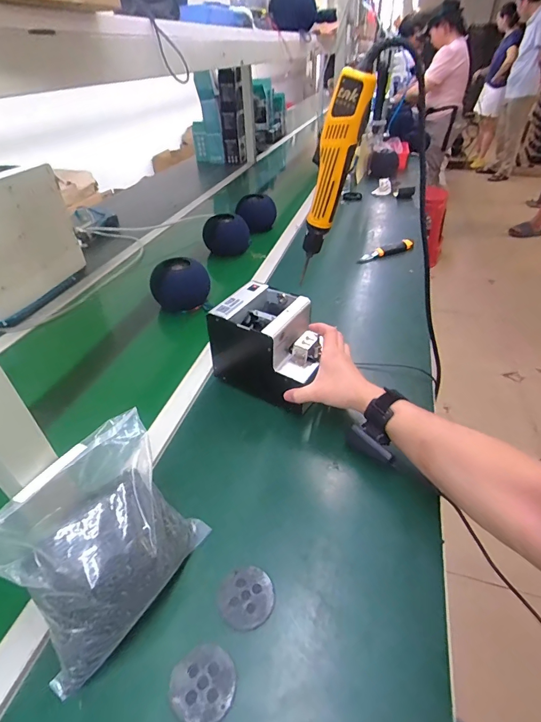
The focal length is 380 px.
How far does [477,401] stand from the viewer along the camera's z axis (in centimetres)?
151.0

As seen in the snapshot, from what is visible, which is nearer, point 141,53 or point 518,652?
point 141,53

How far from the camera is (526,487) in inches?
14.86

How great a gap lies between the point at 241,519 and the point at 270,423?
159mm

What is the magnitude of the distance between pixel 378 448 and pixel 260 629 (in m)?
0.260

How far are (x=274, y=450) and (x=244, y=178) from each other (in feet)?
5.951

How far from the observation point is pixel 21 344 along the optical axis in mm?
924

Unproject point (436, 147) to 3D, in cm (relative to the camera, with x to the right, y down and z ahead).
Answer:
(105.4, -135.2, 238.6)

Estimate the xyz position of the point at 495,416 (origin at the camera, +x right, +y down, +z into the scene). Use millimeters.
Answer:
(880, 215, 1468)

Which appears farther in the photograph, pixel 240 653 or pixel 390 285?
pixel 390 285

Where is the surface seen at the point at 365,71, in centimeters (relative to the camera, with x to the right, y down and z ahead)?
(9.9, -30.2, 39.3)

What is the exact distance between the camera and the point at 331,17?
1.464m

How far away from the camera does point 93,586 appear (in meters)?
0.337

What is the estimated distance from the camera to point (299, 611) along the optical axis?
40.3 cm

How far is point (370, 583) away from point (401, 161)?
188.1 cm

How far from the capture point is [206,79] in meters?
1.694

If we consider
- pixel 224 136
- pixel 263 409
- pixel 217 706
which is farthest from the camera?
pixel 224 136

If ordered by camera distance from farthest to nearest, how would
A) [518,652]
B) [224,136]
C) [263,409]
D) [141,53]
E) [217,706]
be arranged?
[224,136]
[518,652]
[263,409]
[141,53]
[217,706]

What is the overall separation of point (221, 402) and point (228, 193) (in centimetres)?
173.5

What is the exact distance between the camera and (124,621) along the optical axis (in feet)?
1.178

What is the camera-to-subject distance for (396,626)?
0.396 m

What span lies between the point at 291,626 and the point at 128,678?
165mm
